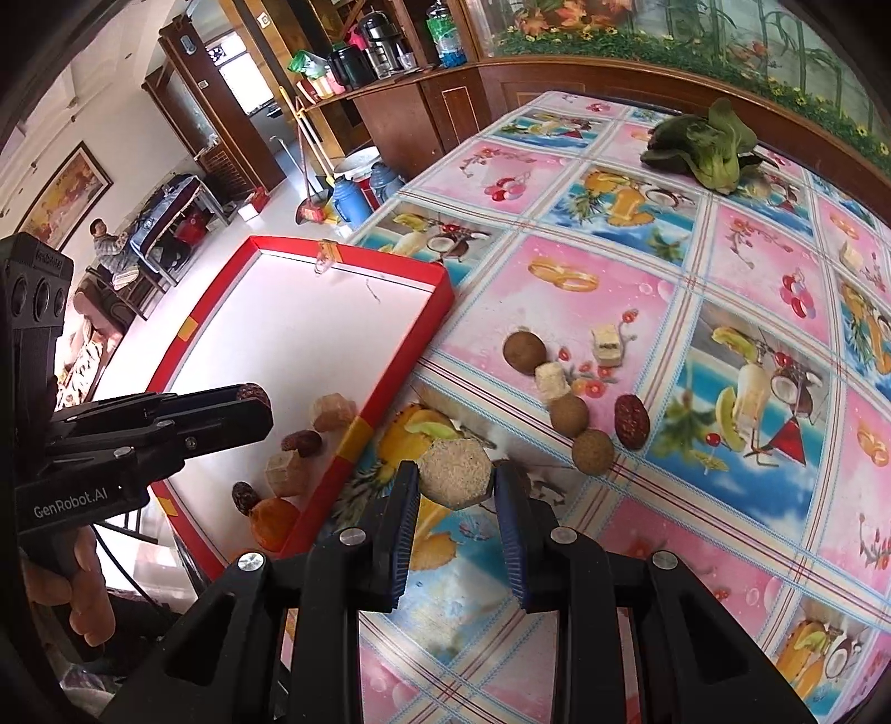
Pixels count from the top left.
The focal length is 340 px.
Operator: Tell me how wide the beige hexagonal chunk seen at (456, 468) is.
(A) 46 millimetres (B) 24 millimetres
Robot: (B) 24 millimetres
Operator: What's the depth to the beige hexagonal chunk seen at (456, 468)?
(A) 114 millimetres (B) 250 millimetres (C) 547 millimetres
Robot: (A) 114 millimetres
